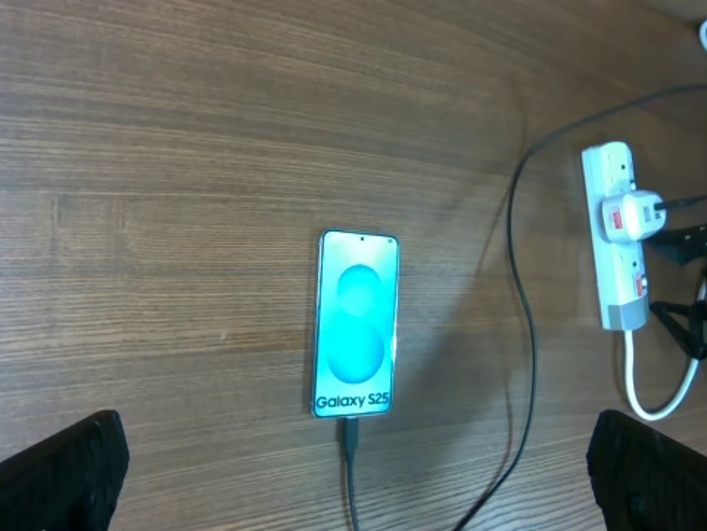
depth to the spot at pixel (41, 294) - 29.4 cm
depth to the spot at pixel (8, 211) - 28.7 cm
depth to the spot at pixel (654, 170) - 58.6 cm
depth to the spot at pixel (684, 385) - 60.0 cm
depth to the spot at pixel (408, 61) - 41.9 cm
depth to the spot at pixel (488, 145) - 46.0 cm
